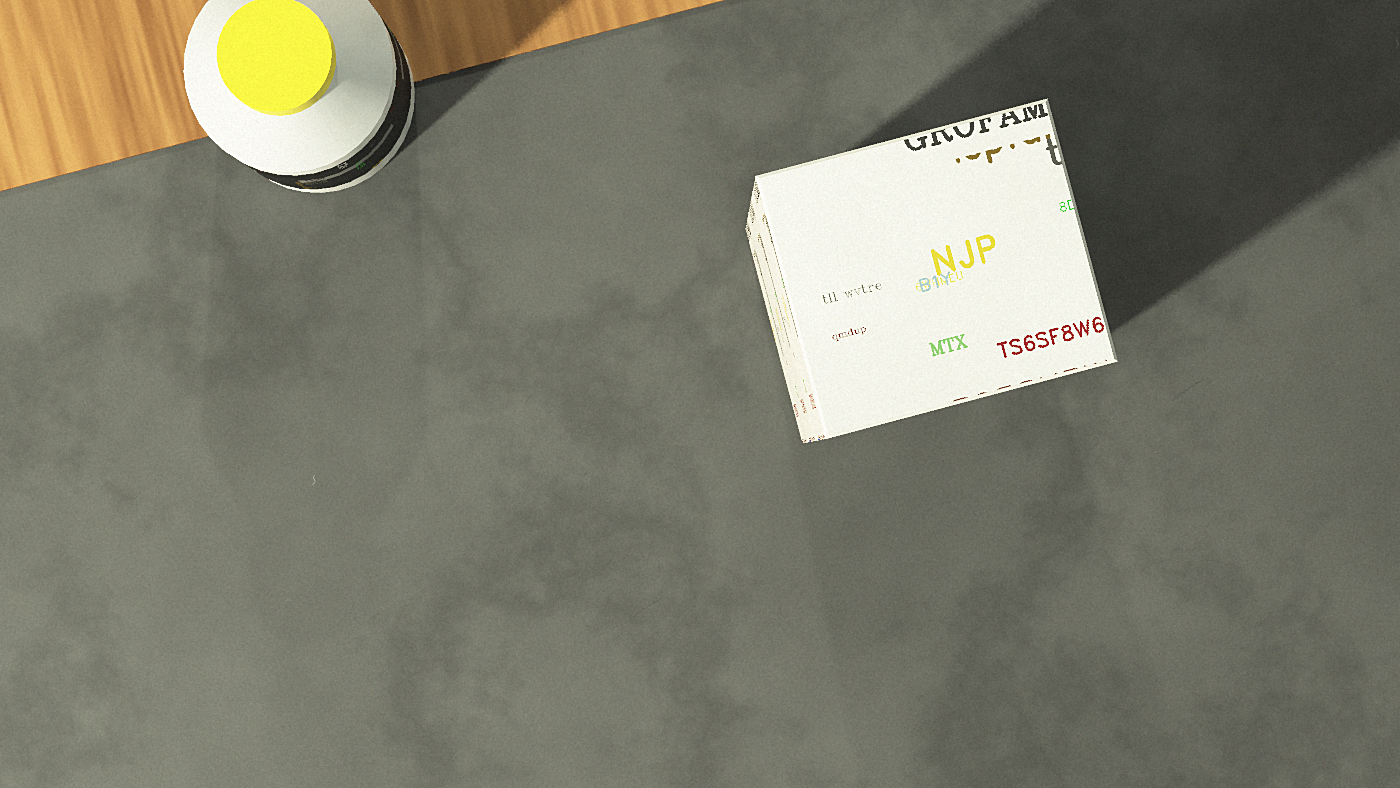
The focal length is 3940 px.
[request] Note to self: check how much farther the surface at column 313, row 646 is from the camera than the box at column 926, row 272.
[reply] 21.2 cm
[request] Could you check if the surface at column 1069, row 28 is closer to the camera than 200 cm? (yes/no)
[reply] yes
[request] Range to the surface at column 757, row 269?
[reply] 113.2 cm
